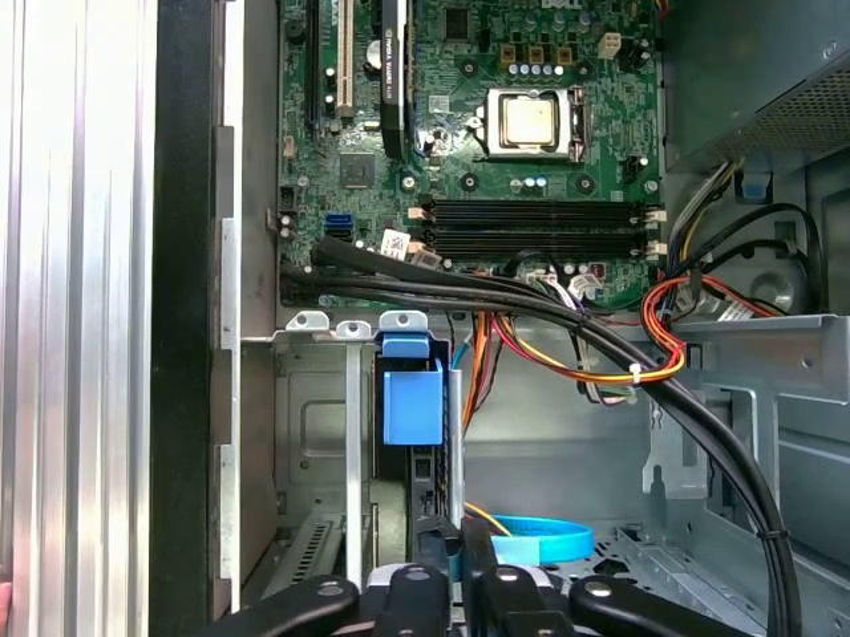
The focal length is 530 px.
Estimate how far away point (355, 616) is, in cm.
10.3
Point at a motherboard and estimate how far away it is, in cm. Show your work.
Pixel: (461, 136)
Edges: (280, 153), (658, 153)
Size in pixels = 658 - 280 = 378 px
Real size ≈ 24.4 cm
Depth = focal length × real size / size in pixels = 530 × 24.4 / 378 = 34.2 cm
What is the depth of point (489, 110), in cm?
33.4
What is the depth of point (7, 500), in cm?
33.3
